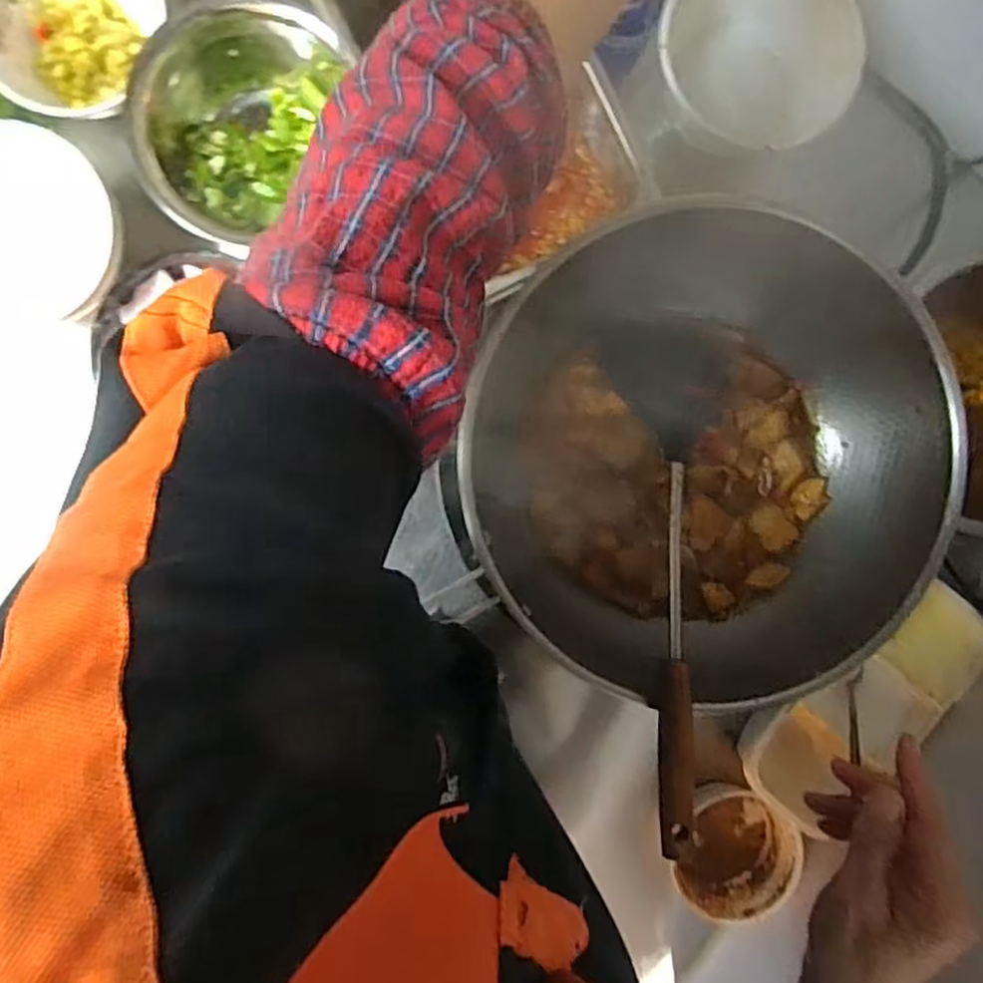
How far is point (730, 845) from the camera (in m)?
0.612
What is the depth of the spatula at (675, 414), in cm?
48.3
